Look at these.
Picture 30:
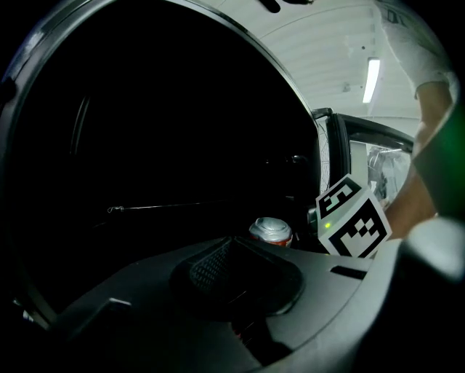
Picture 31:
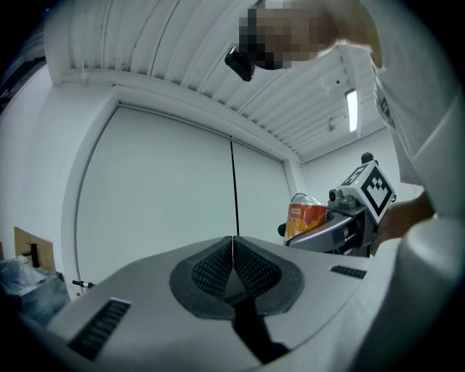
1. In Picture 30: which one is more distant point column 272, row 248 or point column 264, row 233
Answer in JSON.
{"value": "point column 264, row 233"}
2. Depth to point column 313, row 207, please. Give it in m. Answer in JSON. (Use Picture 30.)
{"value_m": 0.125}
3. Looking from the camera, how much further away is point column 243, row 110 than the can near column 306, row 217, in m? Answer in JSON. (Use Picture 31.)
{"value_m": 1.423}
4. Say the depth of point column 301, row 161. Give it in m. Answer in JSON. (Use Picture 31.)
{"value_m": 2.778}
